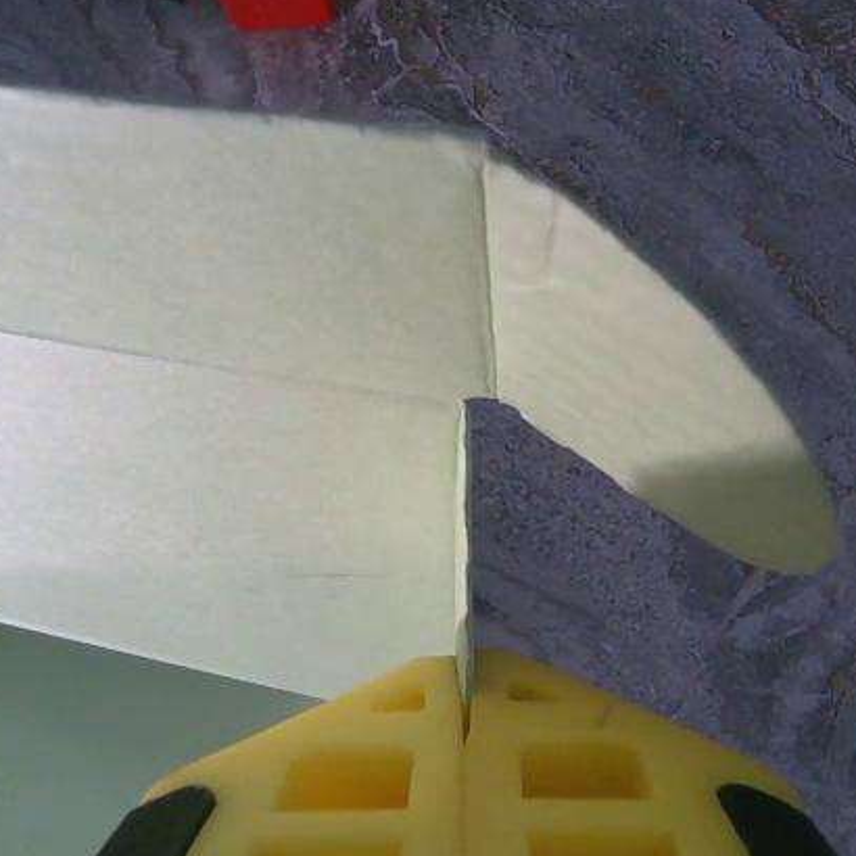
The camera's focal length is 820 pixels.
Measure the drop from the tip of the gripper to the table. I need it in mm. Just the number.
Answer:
122
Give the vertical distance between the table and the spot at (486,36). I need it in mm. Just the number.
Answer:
0
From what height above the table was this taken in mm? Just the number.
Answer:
219
